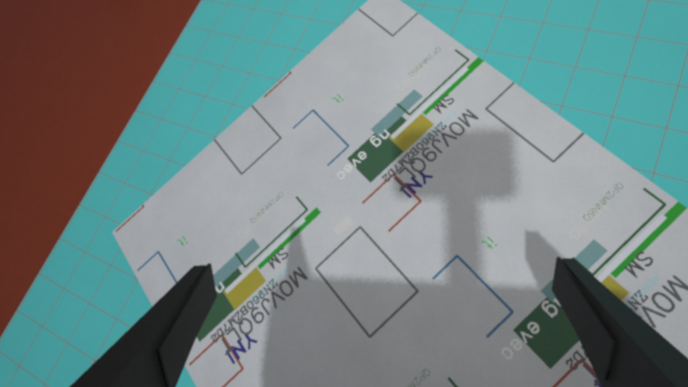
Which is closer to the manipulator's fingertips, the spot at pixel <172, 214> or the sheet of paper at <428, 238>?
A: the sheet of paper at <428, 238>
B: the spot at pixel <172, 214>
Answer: A: the sheet of paper at <428, 238>
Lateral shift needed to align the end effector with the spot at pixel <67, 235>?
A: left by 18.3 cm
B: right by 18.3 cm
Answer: A: left by 18.3 cm
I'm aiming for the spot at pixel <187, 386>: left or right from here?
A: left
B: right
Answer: A: left
